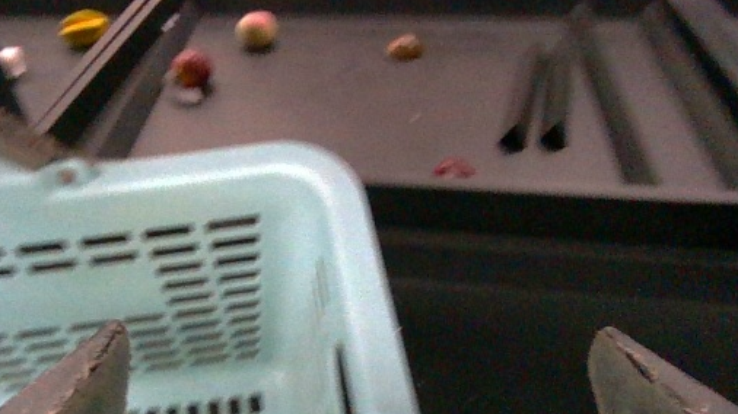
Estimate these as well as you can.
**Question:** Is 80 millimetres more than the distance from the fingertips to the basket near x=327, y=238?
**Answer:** no

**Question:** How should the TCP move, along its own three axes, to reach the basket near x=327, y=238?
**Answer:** left 2 millimetres, down 66 millimetres and forward 139 millimetres

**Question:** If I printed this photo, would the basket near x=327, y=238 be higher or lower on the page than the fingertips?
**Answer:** higher

